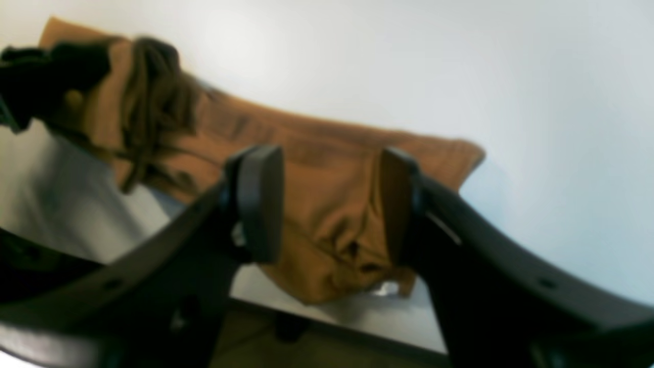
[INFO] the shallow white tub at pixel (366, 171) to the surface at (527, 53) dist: not in view
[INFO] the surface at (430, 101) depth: 21.9 centimetres
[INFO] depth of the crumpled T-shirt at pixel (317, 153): 23.0 centimetres
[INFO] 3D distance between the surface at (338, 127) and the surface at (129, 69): 17.3 centimetres
